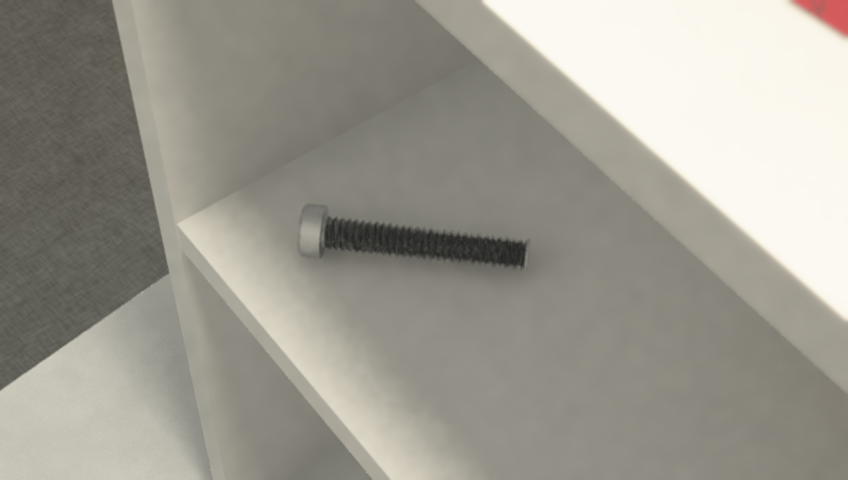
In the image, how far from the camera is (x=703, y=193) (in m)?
0.191

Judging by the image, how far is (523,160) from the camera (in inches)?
17.29

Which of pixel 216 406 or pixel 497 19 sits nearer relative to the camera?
pixel 497 19

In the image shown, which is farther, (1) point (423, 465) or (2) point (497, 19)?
(1) point (423, 465)

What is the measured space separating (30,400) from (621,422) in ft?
1.050

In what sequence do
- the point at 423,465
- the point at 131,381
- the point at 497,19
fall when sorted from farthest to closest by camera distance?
the point at 131,381
the point at 423,465
the point at 497,19

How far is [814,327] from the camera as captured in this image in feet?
0.607

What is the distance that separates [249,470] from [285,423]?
2.5cm

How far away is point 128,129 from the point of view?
178.2cm

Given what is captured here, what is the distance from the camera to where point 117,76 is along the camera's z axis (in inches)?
72.39

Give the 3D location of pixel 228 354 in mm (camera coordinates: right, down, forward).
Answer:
(-67, 39, 487)

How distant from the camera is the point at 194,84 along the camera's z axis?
15.21 inches

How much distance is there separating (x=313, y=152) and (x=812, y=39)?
0.248 m

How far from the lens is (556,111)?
21.2 cm

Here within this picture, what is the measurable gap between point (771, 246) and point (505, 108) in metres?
0.271

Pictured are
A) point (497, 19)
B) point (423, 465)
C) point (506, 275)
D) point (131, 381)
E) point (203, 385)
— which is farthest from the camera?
point (131, 381)

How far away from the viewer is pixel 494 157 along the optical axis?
44.0 cm

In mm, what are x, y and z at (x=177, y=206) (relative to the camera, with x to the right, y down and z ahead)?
(-72, -10, 416)

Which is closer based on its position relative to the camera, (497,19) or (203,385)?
(497,19)

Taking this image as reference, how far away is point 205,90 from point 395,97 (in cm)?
7.8

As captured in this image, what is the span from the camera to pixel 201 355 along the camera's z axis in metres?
0.477

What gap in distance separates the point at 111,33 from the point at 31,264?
0.386m

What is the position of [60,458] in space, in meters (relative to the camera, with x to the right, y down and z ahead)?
(-0.152, 0.091, 0.595)
